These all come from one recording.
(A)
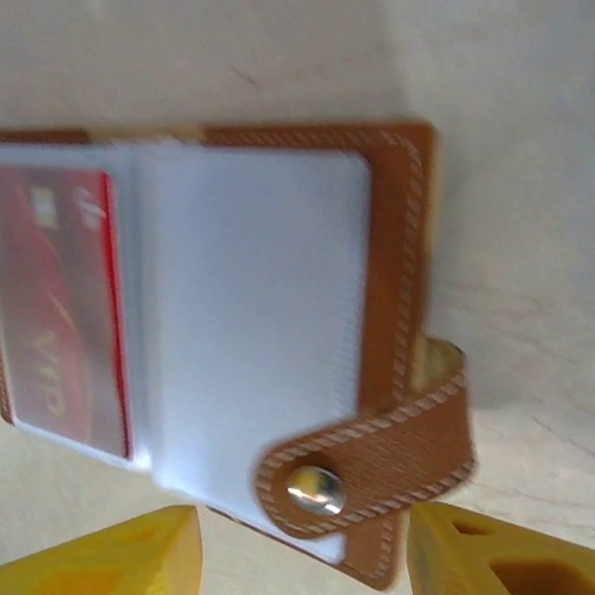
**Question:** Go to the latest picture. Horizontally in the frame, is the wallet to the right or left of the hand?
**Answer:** left

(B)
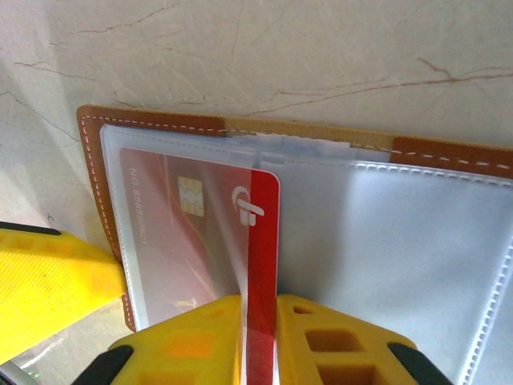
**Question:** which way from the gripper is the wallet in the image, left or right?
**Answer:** right

